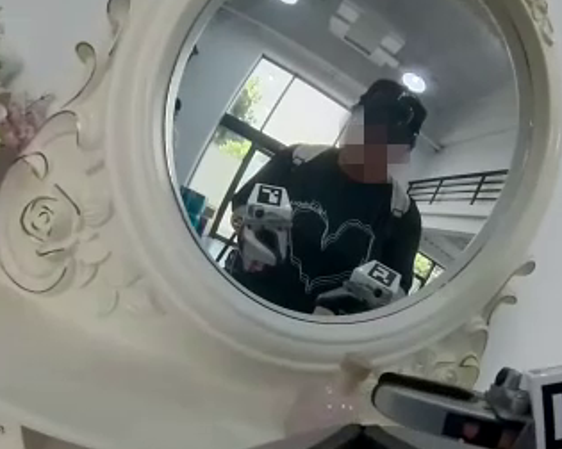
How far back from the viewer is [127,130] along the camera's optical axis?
24.6cm

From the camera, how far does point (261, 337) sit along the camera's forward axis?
0.26 metres

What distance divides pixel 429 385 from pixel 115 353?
31.7 centimetres

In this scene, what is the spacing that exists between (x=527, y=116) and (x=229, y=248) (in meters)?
0.47

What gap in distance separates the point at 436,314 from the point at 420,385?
122mm

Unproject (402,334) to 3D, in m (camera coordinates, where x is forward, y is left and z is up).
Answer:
(0.273, -0.140, -0.126)

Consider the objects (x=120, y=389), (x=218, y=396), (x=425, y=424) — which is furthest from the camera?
(x=218, y=396)

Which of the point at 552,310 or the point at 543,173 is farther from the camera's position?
the point at 552,310

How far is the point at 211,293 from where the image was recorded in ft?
0.86

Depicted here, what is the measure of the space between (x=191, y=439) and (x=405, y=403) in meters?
0.19

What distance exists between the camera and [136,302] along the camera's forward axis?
26.2 centimetres

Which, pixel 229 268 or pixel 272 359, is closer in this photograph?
pixel 272 359

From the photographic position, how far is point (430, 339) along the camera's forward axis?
275 mm

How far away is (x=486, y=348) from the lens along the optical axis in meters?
0.30

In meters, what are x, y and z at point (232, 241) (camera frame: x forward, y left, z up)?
(0.307, 0.053, -0.018)

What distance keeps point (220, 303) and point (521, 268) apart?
401 millimetres

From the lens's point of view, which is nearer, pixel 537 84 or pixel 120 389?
pixel 120 389

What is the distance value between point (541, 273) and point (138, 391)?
1.902 ft

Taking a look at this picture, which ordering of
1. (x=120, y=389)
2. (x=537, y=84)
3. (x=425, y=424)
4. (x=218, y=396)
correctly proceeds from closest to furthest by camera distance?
(x=425, y=424), (x=120, y=389), (x=218, y=396), (x=537, y=84)

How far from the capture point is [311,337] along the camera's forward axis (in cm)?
27.3

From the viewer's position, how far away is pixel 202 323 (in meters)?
0.26

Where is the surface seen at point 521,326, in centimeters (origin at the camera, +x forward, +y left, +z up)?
(31.0, -39.9, -15.3)

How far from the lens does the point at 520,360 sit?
32.0 centimetres
